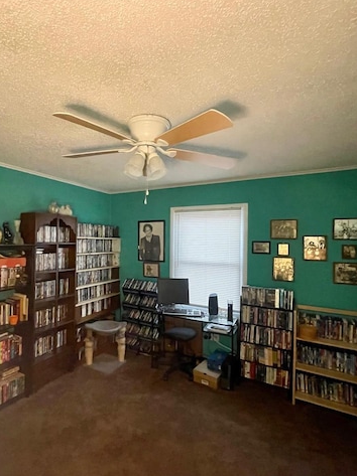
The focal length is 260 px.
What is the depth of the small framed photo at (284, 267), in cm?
314.5
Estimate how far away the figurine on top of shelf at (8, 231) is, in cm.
279.1
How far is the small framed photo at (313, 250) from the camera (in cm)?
298.2
